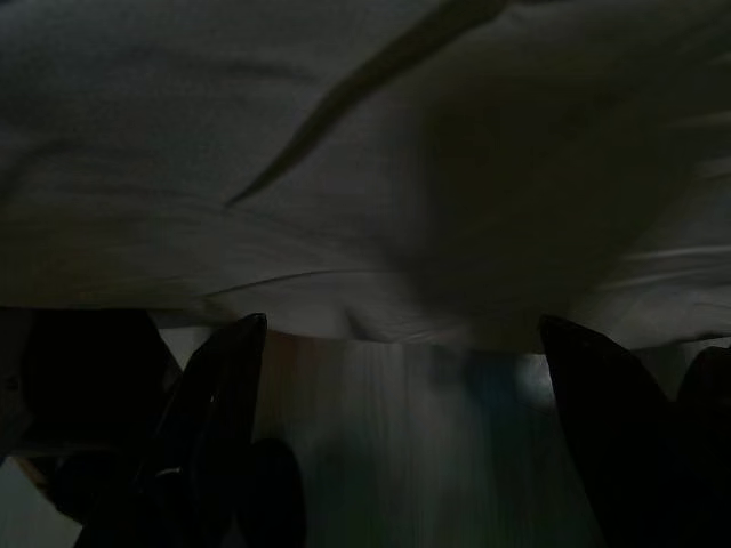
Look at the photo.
Query: i need the depth for point column 227, row 79
Give it in metres.
Result: Close to 0.080 metres.
Query: i need the depth for point column 16, row 407
Give it in metres.
Result: Close to 0.241 metres.
Query: i need the depth for point column 229, row 101
Give it in metres.
Result: Close to 0.089 metres.
Query: i need the depth for point column 142, row 57
Give it in metres.
Result: Close to 0.076 metres.
Query: i need the depth for point column 264, row 284
Give it in metres.
Result: Close to 0.224 metres.
Query: i need the depth for point column 254, row 193
Give it in metres.
Result: Close to 0.129 metres.
Query: what depth is point column 282, row 201 at
Give it in metres.
Result: Close to 0.135 metres.
